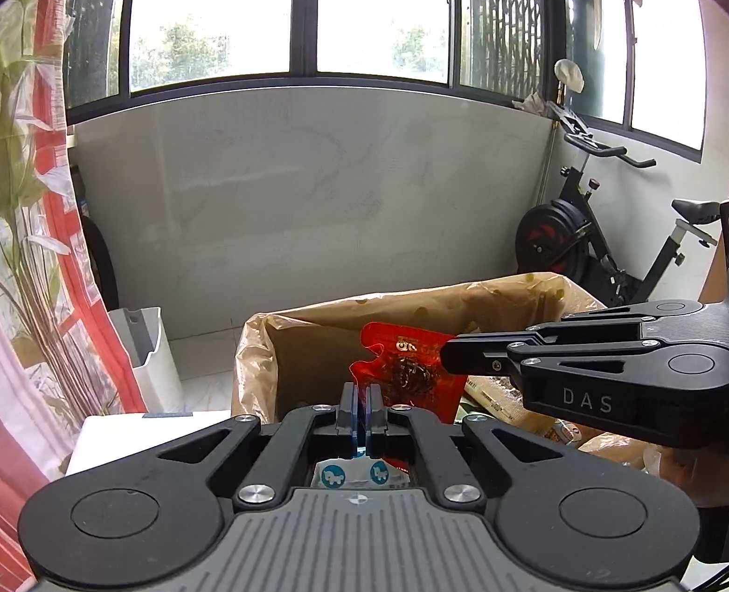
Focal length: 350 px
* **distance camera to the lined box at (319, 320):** 281 mm
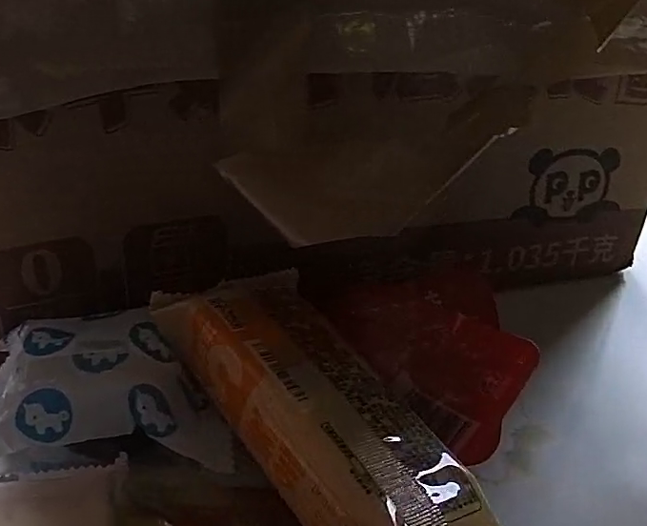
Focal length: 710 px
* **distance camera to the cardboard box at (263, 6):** 195 mm
